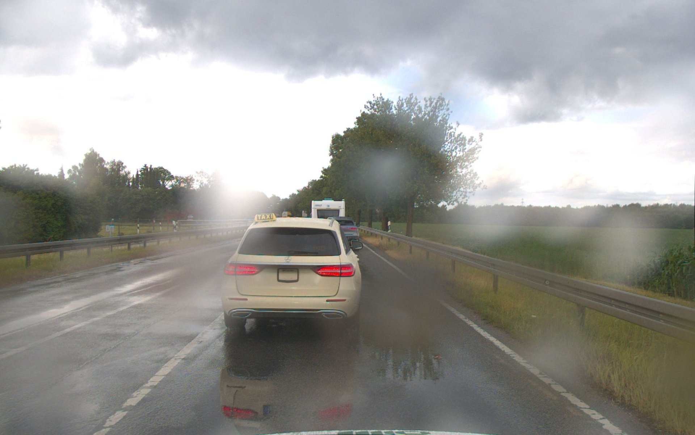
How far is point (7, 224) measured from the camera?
38067 mm

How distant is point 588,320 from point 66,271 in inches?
548

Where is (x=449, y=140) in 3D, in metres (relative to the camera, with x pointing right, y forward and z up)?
(7.23, 44.02, 5.29)

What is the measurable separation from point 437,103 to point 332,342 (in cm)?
4022

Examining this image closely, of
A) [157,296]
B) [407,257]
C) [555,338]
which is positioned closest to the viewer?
[555,338]

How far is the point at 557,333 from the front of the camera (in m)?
7.30

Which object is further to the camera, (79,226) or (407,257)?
(79,226)

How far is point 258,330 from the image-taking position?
22.5 feet

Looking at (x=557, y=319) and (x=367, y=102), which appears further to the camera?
(x=367, y=102)

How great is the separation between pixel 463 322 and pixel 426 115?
38.8 meters

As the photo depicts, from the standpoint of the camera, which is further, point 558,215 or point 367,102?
point 367,102

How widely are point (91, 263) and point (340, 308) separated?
44.3 ft

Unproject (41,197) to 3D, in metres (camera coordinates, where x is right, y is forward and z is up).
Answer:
(-21.55, 40.46, 1.11)

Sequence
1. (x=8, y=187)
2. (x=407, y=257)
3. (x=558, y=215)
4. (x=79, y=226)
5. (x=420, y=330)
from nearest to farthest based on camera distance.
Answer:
(x=420, y=330) → (x=558, y=215) → (x=407, y=257) → (x=8, y=187) → (x=79, y=226)

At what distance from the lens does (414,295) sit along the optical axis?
37.9 feet

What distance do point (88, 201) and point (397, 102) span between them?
25.5 meters

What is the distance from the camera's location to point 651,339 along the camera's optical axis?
746 cm

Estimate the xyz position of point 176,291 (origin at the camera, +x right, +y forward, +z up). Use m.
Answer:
(-3.60, 11.93, -1.50)

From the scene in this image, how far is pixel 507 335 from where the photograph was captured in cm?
776

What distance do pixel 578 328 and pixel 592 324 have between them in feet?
1.40

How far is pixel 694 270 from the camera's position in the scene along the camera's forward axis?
17881mm

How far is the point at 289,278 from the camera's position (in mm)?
6974

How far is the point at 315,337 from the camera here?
6856 millimetres
